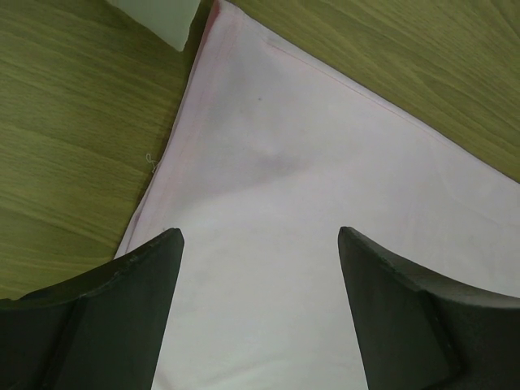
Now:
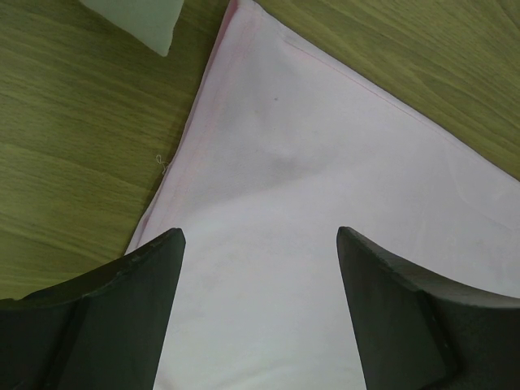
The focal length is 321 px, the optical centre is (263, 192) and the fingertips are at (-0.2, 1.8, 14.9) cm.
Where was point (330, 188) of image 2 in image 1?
[320, 185]
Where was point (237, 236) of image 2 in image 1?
[229, 233]
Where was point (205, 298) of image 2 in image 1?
[199, 293]
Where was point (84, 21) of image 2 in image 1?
[107, 18]
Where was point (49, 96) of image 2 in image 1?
[71, 87]
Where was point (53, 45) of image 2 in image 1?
[76, 39]
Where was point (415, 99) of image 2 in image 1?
[416, 99]
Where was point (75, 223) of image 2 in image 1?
[90, 208]
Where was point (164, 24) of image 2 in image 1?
[182, 22]
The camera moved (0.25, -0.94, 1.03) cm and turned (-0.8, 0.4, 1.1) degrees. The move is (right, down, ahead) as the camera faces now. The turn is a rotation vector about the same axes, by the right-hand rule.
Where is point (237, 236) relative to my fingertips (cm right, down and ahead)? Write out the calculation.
Match in image 1: (229, 233)
Lens distortion: small
Corrected for the turn = (229, 233) rotated by (0.8, -0.4, -1.1) degrees = (228, 229)
Shift in x = 228 - 237 = -9 px, too small to triangulate
Depth ≈ 24.0 cm
Right of the camera = (x - centre x) · depth / focal length = (237 - 263) · 24.0 / 321 = -1.9 cm
Down from the camera = (y - centre y) · depth / focal length = (236 - 192) · 24.0 / 321 = 3.3 cm
Offset = (right, down, depth) - fingertips = (-1.9, 3.3, 24.0) - (-0.2, 1.8, 14.9) = (-1.7, 1.5, 9.1) cm
Between the fingers? no
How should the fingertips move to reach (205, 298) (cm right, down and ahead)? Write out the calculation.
Match in image 1: (199, 293)
Lens distortion: small
Corrected for the turn = (199, 293) rotated by (0.8, -0.4, -1.1) degrees = (199, 289)
Shift in y = 289 - 298 = -9 px, too small to triangulate
Depth ≈ 24.9 cm
Right of the camera ≈ -4.5 cm
Down from the camera ≈ 8.4 cm
Offset = (right, down, depth) - fingertips = (-4.5, 8.4, 24.9) - (-0.2, 1.8, 14.9) = (-4.3, 6.6, 10.0) cm
Between the fingers? no
